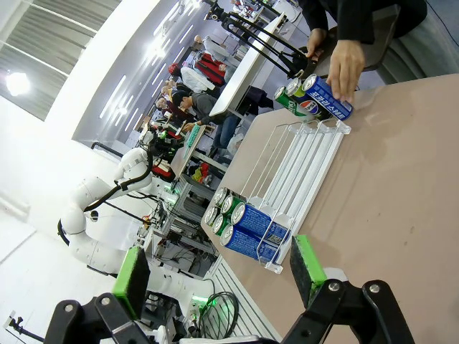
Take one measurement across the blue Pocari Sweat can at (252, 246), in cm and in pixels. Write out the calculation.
Actual span ≈ 13.5 cm
Endpoints: (222, 232), (275, 258)
Span in pixels = √((275 − 222)² + (258 − 232)²) = 59 px
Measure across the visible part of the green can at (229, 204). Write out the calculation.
Actual span ≈ 5.3 cm
Endpoints: (221, 212), (237, 197)
Span in pixels = √((237 − 221)² + (212 − 197)²) = 22 px
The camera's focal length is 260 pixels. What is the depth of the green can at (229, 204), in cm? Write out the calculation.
Distance from the camera = focal length × actual span / span in pixels = 260 × 5.3 / 22 = 62.6 cm
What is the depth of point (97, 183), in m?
1.011
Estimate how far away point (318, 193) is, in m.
0.574
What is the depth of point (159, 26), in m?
4.218
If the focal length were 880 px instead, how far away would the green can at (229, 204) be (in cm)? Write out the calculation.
Distance from the camera = focal length × actual span / span in pixels = 880 × 5.3 / 22 = 212.0 cm
